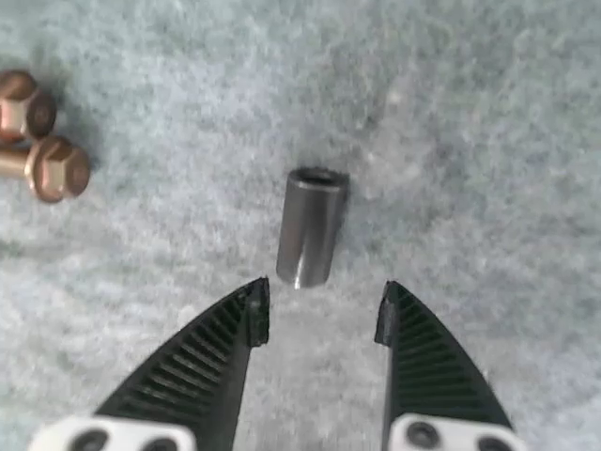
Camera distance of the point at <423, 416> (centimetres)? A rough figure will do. 8 cm
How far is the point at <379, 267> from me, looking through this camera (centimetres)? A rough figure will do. 15 cm
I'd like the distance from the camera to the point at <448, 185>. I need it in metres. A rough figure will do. 0.14 m
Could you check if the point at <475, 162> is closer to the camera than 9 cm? no
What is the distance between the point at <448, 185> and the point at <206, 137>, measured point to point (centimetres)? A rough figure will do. 8 cm
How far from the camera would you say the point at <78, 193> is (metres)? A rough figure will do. 0.13 m
